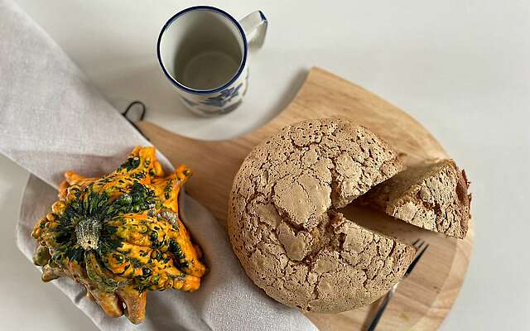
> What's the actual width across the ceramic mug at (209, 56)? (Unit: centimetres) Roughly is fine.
Something like 9 cm.
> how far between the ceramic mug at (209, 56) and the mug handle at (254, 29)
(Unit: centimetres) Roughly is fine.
Best guess: 8 cm.
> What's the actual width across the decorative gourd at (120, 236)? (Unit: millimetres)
It's about 141 mm across.
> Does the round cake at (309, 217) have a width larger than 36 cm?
No
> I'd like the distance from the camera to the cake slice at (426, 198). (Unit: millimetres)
Approximately 613 mm.
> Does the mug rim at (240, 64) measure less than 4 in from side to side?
Yes
